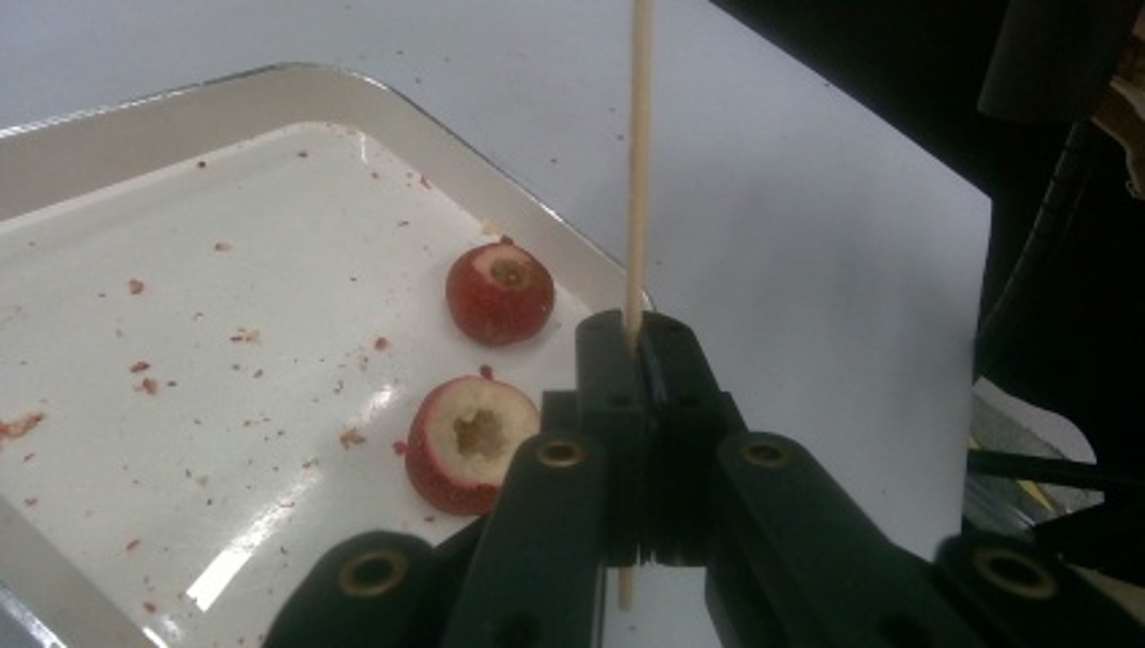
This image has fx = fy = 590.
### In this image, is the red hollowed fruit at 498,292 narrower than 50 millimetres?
yes

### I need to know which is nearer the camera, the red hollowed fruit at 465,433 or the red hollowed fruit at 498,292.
red hollowed fruit at 465,433

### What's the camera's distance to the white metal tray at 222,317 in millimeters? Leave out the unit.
143

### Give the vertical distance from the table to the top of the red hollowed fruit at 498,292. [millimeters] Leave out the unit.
23

